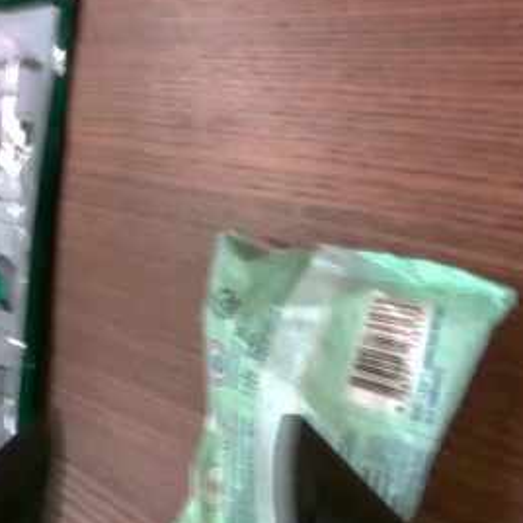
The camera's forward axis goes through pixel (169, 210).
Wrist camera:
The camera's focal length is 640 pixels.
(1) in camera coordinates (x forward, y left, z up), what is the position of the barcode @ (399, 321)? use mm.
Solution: 147, -53, -25
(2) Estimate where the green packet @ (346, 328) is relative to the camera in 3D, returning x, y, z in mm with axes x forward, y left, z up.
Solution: 153, -43, -29
